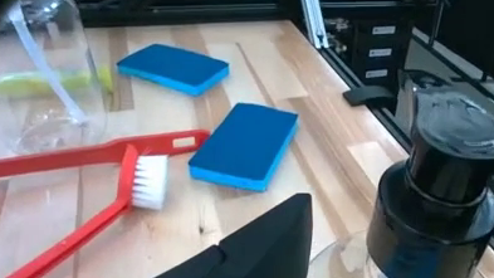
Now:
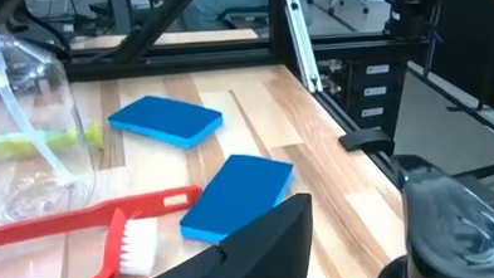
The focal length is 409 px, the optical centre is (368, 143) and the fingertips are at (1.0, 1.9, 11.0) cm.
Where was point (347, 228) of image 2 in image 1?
[348, 176]
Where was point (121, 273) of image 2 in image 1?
[133, 205]
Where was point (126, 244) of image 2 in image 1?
[139, 177]
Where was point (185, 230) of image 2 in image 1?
[193, 170]
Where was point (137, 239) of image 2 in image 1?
[149, 175]
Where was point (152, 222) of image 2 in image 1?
[163, 159]
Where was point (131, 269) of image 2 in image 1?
[143, 201]
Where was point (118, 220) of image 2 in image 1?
[131, 156]
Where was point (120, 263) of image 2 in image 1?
[133, 195]
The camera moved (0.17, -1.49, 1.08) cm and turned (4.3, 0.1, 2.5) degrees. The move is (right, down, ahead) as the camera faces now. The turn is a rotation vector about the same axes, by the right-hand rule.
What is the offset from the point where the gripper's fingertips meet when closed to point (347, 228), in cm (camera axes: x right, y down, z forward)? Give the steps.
Match in image 1: (348, 176)
Lens distortion: small
Without the rotation = (348, 176) rotated by (-4.3, -0.1, -2.5) degrees = (349, 208)
Parallax in y = 208 − 228 = -20 px
Pixels from centre = 208 − 143 = 65 px
Depth = (focal length × move down − pixels from centre × move ahead) / parallax = (409 × (-1.49) − 65 × 1.08) / (-20) = (-609.41 − 70.2) / (-20) = -679.61 / (-20) = 34.0 cm
Right of the camera = (x − centre x) × depth / focal length = (347 − 368) × 34.0 / 409 = -1.7 cm
Down from the camera = (y − centre y) × depth / focal length = (228 − 143) × 34.0 / 409 = 7.1 cm
Offset = (right, down, depth) − fingertips = (-1.7, 7.1, 34.0) − (1.0, 1.9, 11.0) = (-2.7, 5.2, 23.0) cm
Between the fingers? no
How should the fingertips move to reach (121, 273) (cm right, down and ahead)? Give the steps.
Match in image 1: (133, 205)
Lens distortion: small
Without the rotation = (133, 205) rotated by (-4.3, -0.1, -2.5) degrees = (132, 247)
Parallax in y = 247 − 273 = -26 px
Pixels from centre = 247 − 143 = 104 px
Depth = (focal length × move down − pixels from centre × move ahead) / parallax = (409 × (-1.49) − 104 × 1.08) / (-26) = (-609.41 − 112.32) / (-26) = -721.73 / (-26) = 27.8 cm
Right of the camera ≈ -17.1 cm
Down from the camera ≈ 8.9 cm
Offset = (right, down, depth) − fingertips = (-17.1, 8.9, 27.8) − (1.0, 1.9, 11.0) = (-18.1, 7.0, 16.8) cm
Between the fingers? no
